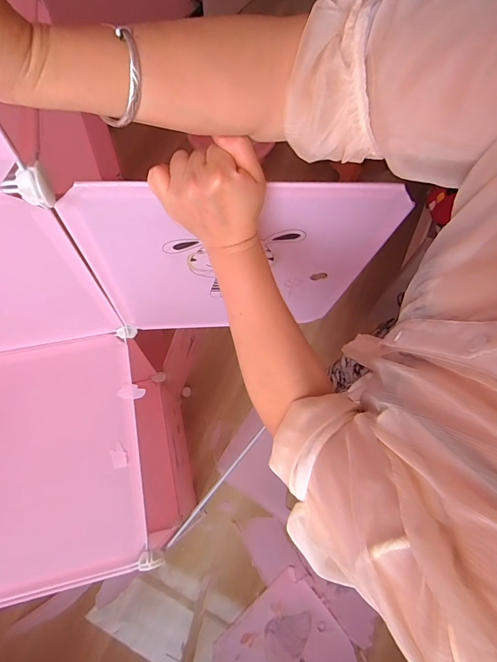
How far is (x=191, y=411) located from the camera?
1.273 m

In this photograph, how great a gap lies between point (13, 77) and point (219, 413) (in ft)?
3.920

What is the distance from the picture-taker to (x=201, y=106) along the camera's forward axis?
0.764 feet

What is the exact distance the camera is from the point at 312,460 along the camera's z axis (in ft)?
0.847

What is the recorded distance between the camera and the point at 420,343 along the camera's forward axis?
0.818 ft

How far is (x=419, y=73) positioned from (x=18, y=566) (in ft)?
2.150

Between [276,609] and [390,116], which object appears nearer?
[390,116]

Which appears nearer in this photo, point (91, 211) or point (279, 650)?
point (91, 211)

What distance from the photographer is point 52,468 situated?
1.729 ft

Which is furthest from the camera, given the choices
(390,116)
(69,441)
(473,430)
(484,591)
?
(69,441)

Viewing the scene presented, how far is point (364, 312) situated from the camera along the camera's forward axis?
4.195 feet

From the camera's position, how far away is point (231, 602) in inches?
53.74

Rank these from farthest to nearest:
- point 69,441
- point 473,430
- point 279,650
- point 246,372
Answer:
1. point 279,650
2. point 69,441
3. point 246,372
4. point 473,430

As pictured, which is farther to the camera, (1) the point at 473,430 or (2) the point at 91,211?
(2) the point at 91,211

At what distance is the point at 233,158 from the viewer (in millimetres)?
277

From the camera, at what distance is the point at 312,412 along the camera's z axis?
0.279 meters

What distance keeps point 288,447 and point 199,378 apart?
1050 mm

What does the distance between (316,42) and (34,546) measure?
0.621 m

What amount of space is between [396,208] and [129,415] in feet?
1.565

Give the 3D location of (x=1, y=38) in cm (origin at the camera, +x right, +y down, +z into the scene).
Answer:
(-12.4, -14.7, 17.6)

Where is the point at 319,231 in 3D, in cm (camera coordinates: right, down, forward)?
(7.9, -11.1, 39.1)

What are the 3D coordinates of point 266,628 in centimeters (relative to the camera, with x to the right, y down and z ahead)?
(5.6, 92.2, 108.7)

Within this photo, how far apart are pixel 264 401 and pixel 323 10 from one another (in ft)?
0.909
